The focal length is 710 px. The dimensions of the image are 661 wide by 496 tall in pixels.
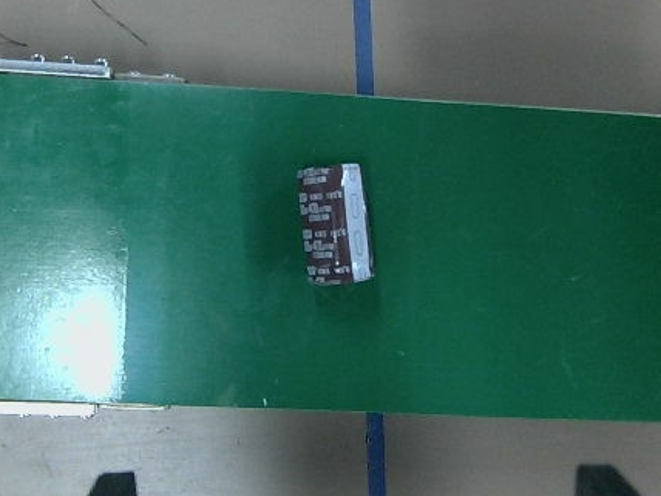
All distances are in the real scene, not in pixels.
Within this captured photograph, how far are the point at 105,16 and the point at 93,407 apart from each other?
0.21 m

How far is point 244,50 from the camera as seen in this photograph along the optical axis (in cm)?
39.8

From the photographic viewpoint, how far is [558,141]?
1.158 feet

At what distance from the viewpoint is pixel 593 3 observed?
0.42 meters

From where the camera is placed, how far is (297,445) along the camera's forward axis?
1.368 ft

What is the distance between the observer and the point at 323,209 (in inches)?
13.16

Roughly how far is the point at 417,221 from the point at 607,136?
10.3 cm

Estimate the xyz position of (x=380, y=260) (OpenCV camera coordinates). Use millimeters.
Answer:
(24, 6, 346)

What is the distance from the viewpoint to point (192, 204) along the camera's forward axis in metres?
0.33

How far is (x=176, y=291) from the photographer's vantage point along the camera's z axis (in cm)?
33.5

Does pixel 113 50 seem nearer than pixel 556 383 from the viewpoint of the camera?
No

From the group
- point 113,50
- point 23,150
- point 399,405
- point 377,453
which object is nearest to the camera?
point 23,150

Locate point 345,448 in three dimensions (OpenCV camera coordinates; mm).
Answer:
(8, 117, 420)

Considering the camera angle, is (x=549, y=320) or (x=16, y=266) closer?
(x=16, y=266)

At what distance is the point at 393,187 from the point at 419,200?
0.56 inches

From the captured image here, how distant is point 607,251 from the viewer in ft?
1.18

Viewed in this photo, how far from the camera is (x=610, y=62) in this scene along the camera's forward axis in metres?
0.42

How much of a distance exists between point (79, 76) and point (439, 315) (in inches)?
8.02

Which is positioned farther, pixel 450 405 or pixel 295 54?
pixel 295 54

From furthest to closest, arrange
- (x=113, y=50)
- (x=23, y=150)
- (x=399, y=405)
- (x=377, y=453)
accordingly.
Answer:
(x=377, y=453) → (x=113, y=50) → (x=399, y=405) → (x=23, y=150)

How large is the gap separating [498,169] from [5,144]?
233 millimetres

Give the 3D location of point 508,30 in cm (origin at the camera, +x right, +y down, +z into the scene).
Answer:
(10.3, -12.6, 41.5)

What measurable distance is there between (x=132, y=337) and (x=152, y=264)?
35mm
